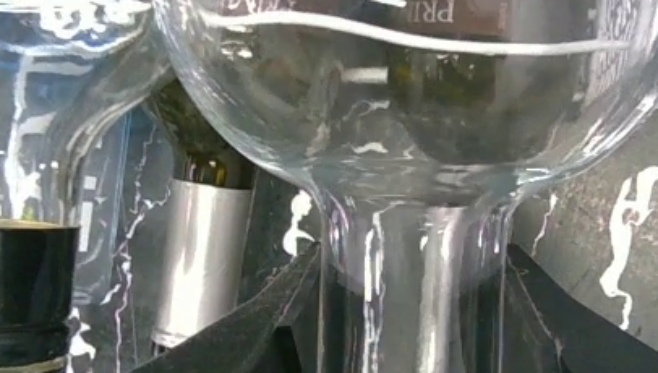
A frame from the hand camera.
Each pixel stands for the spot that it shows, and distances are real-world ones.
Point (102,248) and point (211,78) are 22.4 cm apart.
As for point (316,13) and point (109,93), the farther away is point (109,93).
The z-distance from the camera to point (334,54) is 10.3 cm.
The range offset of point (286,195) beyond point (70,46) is 15.2 cm.
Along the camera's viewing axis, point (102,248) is 32.0 cm out.
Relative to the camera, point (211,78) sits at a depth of 11.5 cm.
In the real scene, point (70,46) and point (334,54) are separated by 6.8 cm, point to point.
